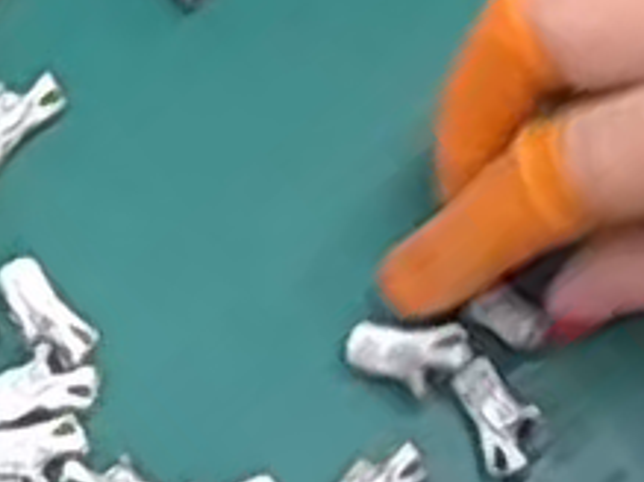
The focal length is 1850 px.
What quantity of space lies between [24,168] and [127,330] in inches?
1.52

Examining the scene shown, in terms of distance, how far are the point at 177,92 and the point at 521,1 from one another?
0.082 m

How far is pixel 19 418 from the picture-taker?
339 mm

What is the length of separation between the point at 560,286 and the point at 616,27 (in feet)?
0.181

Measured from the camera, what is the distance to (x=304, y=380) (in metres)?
0.350

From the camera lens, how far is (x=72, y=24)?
1.226 feet

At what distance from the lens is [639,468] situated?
352mm

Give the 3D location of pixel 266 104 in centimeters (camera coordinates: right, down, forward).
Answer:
(-1.1, -2.8, 37.5)

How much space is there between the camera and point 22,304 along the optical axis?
346 mm

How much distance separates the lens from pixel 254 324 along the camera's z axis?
1.162 feet

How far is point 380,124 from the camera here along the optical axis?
37.5cm

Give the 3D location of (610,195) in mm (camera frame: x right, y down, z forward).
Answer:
(48, -8, 312)

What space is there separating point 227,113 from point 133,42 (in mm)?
24

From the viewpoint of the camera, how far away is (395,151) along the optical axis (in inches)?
14.63

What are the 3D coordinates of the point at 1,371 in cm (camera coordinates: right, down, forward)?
(-6.0, 2.4, 34.2)

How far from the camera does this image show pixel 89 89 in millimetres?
369

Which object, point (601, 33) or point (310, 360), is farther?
point (310, 360)

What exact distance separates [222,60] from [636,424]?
11.0cm
